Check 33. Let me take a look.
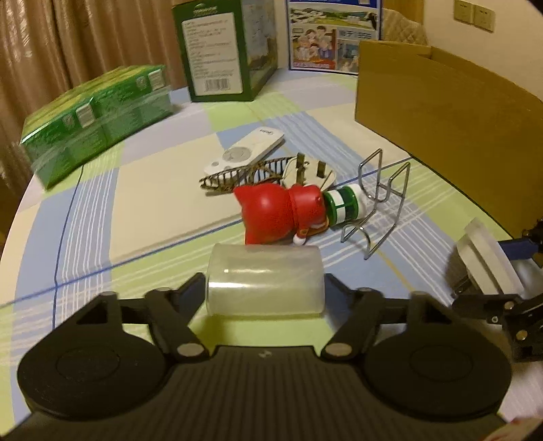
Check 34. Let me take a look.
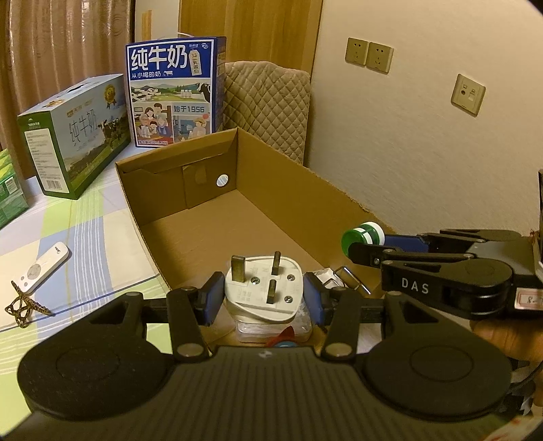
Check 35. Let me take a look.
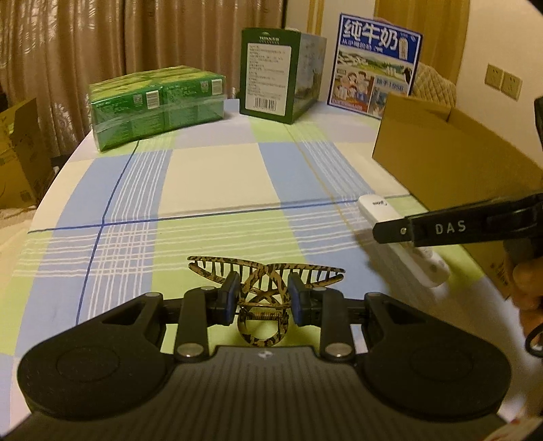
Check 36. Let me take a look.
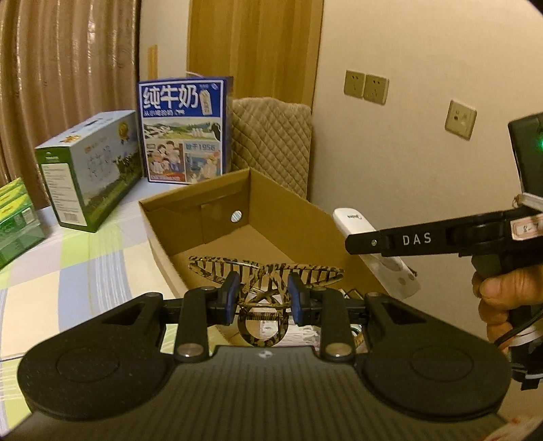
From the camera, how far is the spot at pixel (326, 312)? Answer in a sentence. The spot at pixel (326, 312) sits about 8.2 cm away.
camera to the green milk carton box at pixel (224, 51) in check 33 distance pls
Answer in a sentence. I'd estimate 35.4 cm.
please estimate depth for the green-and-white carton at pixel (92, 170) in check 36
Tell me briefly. Somewhere near 43.2 cm.
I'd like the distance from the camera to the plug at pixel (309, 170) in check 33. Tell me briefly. 23.7 cm, roughly.
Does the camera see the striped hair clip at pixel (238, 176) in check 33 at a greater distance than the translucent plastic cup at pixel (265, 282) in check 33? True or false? true
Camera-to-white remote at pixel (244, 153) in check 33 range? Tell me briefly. Around 27.4 cm.
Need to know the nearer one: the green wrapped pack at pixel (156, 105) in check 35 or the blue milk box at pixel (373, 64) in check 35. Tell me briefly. Should be the green wrapped pack.
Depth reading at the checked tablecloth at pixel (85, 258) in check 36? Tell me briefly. About 40.2 cm.
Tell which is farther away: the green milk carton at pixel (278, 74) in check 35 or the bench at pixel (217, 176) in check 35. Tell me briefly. Farther: the green milk carton
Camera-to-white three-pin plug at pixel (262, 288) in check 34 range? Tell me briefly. Close to 13.9 cm.
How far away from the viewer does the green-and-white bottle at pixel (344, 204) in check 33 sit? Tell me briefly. Roughly 19.7 cm.
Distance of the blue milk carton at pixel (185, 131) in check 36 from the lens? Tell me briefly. About 56.5 cm from the camera.
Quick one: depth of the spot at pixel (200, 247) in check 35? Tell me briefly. Depth: 24.6 cm.
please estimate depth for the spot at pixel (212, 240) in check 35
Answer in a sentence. It's roughly 25.4 cm from the lens.
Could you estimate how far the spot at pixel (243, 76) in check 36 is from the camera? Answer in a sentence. It's roughly 68.8 cm from the lens.
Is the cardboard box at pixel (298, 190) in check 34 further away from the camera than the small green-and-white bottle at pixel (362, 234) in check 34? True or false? true
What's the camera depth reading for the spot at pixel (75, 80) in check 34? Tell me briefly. Roughly 90.2 cm.
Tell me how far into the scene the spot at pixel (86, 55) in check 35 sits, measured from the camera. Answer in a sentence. The depth is 91.2 cm.
